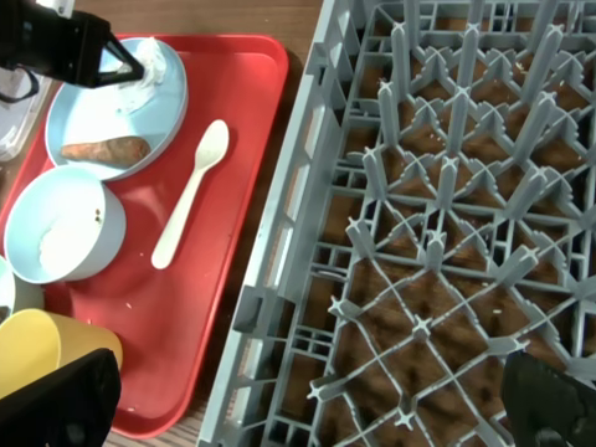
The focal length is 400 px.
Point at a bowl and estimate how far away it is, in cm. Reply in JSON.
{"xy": [67, 219], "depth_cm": 43.5}
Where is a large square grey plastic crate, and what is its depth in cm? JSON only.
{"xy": [486, 225], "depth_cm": 32.4}
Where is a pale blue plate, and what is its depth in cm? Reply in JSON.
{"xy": [86, 119], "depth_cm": 47.6}
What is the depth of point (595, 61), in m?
0.339
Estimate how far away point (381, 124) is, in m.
0.337
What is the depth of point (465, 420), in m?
0.289
